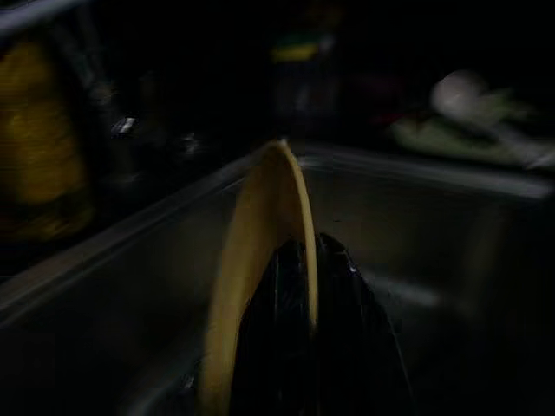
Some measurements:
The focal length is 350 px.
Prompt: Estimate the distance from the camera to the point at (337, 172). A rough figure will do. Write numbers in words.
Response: twenty inches

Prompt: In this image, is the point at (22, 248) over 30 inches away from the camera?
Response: no

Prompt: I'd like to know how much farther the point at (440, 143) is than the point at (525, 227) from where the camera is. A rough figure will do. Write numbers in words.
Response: three inches

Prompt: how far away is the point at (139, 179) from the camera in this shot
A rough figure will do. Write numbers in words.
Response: sixteen inches

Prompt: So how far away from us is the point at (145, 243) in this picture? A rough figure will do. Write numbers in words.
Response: fifteen inches

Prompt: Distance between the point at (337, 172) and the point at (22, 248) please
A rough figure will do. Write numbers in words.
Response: fifteen inches

